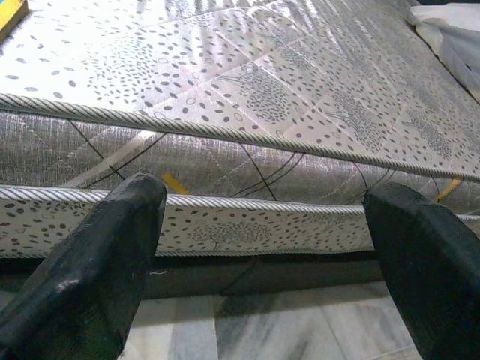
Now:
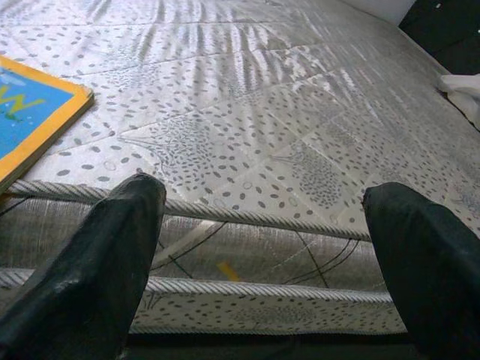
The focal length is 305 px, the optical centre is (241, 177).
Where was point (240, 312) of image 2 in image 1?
[196, 230]
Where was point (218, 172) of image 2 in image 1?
[160, 87]
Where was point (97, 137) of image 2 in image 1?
[22, 49]
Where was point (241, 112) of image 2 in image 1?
[189, 32]
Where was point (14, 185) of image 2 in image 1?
out of view
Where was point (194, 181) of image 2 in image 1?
[133, 94]
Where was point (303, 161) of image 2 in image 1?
[252, 81]
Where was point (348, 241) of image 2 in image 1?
[293, 153]
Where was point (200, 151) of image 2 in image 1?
[141, 67]
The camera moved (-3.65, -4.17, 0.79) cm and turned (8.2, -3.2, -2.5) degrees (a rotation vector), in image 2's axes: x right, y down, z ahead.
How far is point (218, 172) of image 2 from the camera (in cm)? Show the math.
Match in image 1: (160, 87)
Lens distortion: small
Corrected for the turn = (160, 87) rotated by (-8.2, 3.2, 2.5) degrees = (183, 131)
Shift in y = 131 - 172 = -41 px
Pixels from centre = 131 - 177 = -46 px
Depth = (focal length * move down - pixels from centre * move ahead) / shift = (305 * (-4.17) - (-46) * 0.79) / (-41) = (-1271.85 - (-36.34)) / (-41) = -1235.51 / (-41) = 30.1 cm
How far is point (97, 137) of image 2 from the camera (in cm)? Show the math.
Match in image 1: (22, 49)
Lens distortion: small
Corrected for the turn = (22, 49) rotated by (-8.2, 3.2, 2.5) degrees = (61, 93)
Shift in y = 93 - 137 = -44 px
Pixels from centre = 93 - 177 = -84 px
Depth = (focal length * move down - pixels from centre * move ahead) / shift = (305 * (-4.17) - (-84) * 0.79) / (-44) = (-1271.85 - (-66.36)) / (-44) = -1205.49 / (-44) = 27.4 cm
